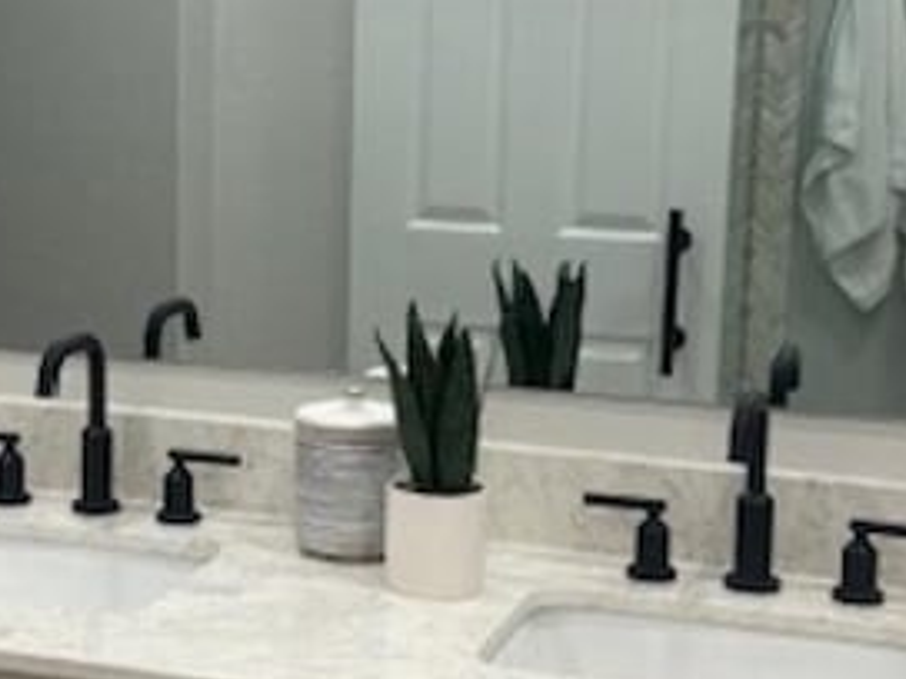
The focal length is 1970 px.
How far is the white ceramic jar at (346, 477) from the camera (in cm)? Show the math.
Opposite edges: (349, 390), (349, 565)
Real span ≈ 19.0 cm
Span in the image = 565 - 390 = 175 px
Depth = focal length × real span / span in the image = 1970 × 19.0 / 175 = 213.9 cm
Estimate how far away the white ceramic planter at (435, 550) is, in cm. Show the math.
Opposite edges: (434, 493), (434, 601)
Real span ≈ 11.0 cm
Span in the image = 601 - 493 = 108 px
Depth = focal length × real span / span in the image = 1970 × 11.0 / 108 = 200.6 cm
